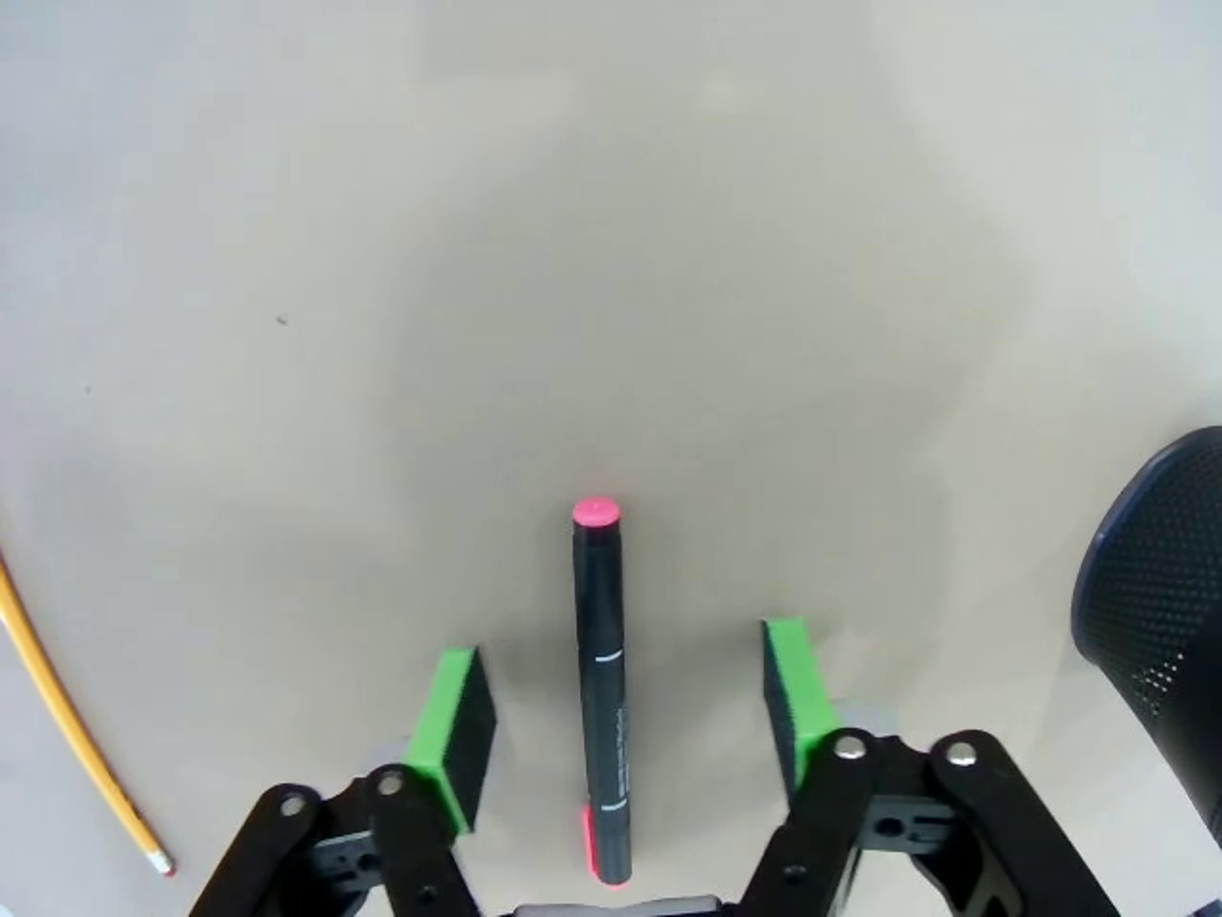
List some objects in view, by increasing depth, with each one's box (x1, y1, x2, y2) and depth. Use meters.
- black mesh pen holder: [1073, 426, 1222, 846]; 0.129 m
- black marker pen: [573, 497, 632, 885]; 0.133 m

